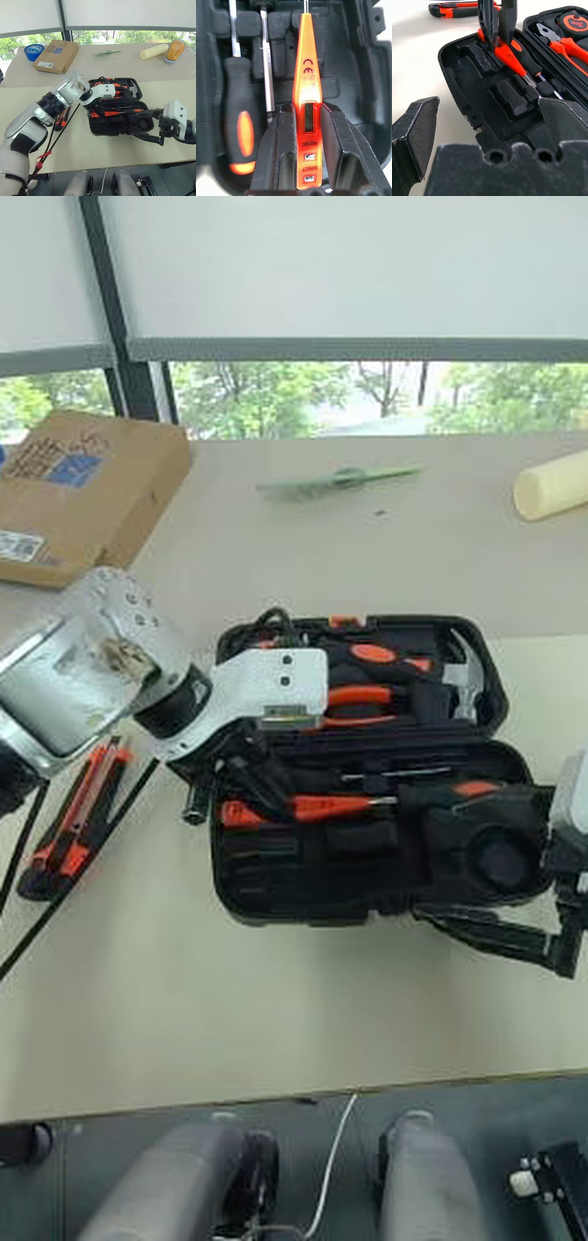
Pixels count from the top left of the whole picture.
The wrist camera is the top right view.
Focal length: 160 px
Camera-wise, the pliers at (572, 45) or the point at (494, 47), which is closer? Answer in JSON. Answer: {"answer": "point at (494, 47)"}
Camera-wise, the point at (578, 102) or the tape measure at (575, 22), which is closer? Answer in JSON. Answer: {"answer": "point at (578, 102)"}
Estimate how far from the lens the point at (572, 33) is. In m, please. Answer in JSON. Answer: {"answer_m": 0.260}
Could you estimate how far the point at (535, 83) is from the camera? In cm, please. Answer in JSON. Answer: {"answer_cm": 21.1}
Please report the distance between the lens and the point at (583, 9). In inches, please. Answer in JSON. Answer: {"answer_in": 11.5}
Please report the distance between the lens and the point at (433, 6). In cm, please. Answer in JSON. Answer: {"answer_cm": 28.6}
